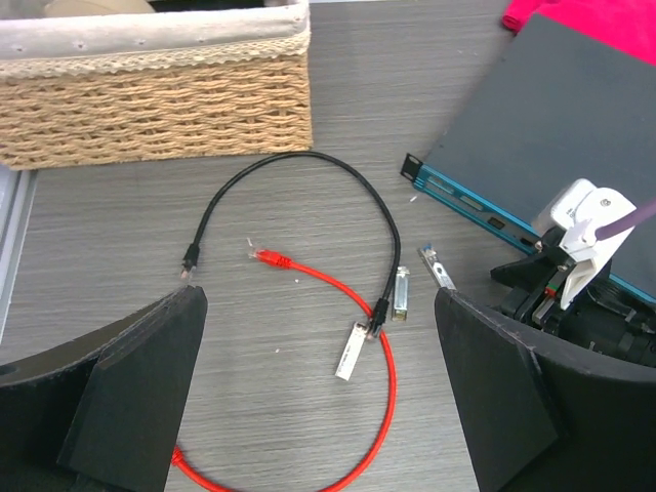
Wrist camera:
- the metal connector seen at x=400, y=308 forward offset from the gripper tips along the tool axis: 13 cm
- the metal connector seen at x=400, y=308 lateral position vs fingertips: Right: 7 cm
